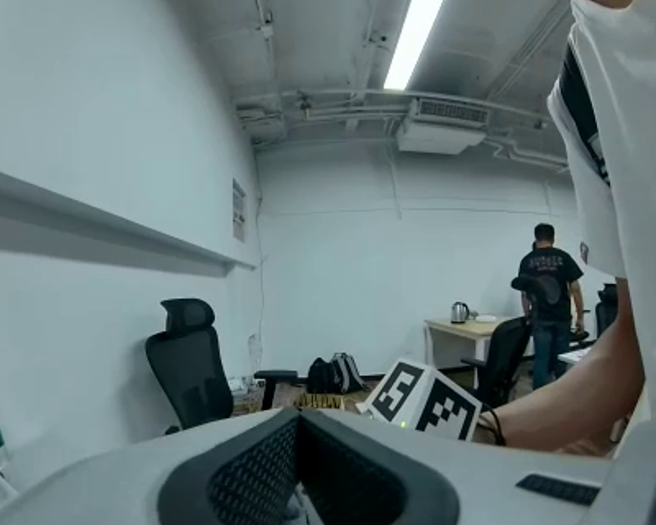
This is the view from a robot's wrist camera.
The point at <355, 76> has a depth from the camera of one hundred ninety-two centimetres.
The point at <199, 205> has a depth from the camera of one hundred thirty-three centimetres.
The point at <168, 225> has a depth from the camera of one hundred two centimetres.
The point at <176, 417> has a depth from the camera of one hundred eleven centimetres.
